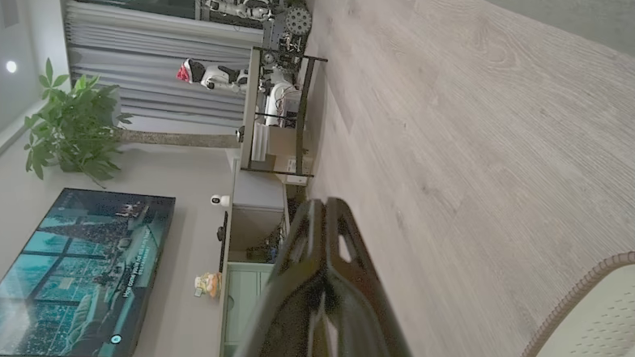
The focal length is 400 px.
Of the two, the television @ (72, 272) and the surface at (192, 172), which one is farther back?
The surface at (192, 172).
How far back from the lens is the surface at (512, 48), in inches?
About 29.2 in.
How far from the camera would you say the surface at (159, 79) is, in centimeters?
About 365.2 cm.
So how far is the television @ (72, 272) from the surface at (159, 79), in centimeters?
About 200.4 cm.
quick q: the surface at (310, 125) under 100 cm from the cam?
No.
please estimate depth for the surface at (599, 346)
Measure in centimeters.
About 45.0 cm.
